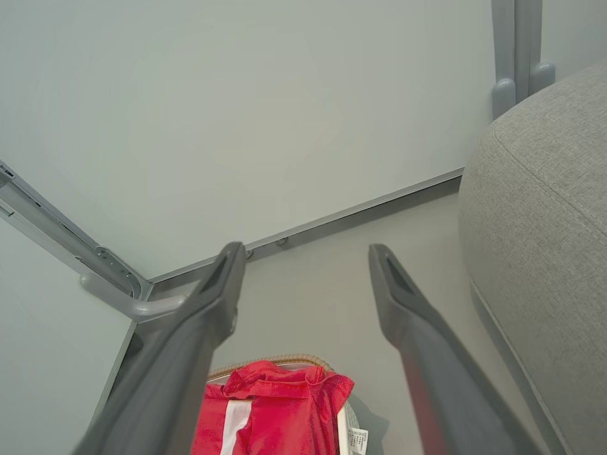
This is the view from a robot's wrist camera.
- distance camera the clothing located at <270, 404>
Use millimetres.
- roughly 420 millimetres
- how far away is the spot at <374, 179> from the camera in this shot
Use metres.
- roughly 0.67 metres
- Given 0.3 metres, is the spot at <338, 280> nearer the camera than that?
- no
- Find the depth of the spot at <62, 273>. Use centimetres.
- roughly 63 centimetres
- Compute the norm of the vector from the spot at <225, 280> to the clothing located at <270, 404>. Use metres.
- roughly 0.40 metres
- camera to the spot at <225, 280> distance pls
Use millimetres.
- roughly 90 millimetres
